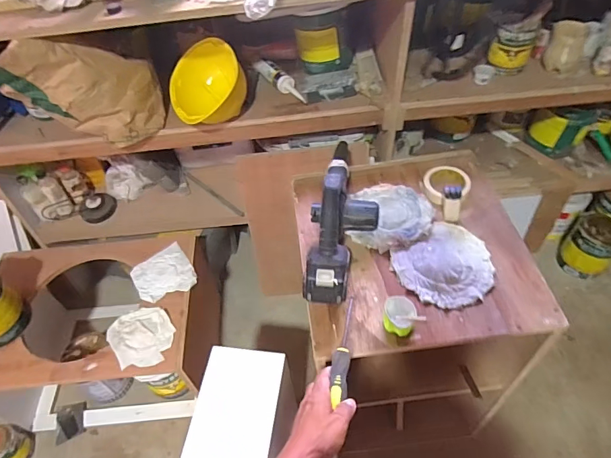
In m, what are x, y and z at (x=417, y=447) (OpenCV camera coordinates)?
(0.331, 0.648, 1.265)

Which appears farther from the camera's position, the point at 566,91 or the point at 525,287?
the point at 566,91

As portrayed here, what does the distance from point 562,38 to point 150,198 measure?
53.80 inches

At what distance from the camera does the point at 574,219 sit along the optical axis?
1653mm

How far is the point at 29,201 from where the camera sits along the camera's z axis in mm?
1362

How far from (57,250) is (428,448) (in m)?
1.317

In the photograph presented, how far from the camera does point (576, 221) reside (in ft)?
5.362

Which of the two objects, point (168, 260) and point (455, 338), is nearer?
point (455, 338)

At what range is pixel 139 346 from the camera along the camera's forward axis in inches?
44.43

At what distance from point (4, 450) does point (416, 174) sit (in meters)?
1.443

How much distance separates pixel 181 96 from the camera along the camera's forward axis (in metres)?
1.178

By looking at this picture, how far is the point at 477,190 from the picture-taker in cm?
95.3

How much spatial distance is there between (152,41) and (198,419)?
1.047 m

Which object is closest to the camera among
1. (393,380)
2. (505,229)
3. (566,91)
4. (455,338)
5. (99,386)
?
(455,338)

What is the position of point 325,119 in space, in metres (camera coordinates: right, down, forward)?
(0.056, -0.317, 1.225)

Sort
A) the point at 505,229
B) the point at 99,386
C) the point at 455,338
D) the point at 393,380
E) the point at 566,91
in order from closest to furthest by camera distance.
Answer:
the point at 455,338 < the point at 505,229 < the point at 393,380 < the point at 566,91 < the point at 99,386

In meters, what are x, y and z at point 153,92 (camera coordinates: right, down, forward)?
(-0.416, -0.372, 1.142)

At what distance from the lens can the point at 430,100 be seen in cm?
120.0

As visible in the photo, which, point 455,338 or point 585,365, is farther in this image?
point 585,365

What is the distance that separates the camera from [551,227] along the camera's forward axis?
167.2 centimetres

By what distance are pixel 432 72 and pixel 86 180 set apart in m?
1.211

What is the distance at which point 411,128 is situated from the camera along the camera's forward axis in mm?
1519

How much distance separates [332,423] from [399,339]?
0.269m
